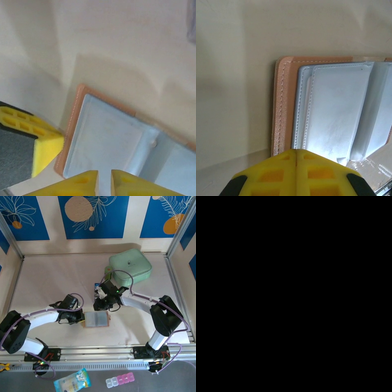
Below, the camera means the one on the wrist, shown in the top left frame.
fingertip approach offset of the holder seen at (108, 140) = 2.5 in
